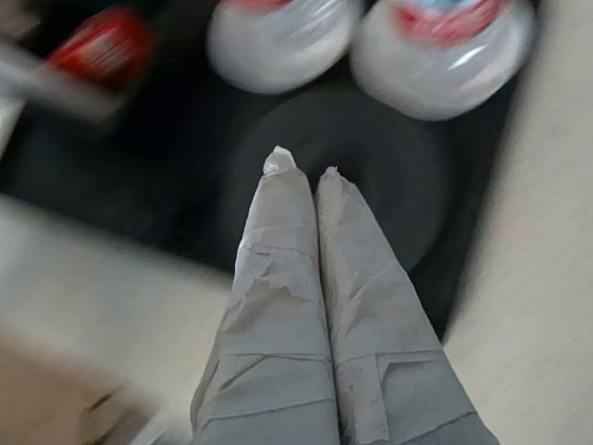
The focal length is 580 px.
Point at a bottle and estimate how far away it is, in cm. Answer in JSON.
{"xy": [449, 24], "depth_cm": 28.6}
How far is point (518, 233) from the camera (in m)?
0.320
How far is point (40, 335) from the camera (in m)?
0.412
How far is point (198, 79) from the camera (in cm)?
40.4
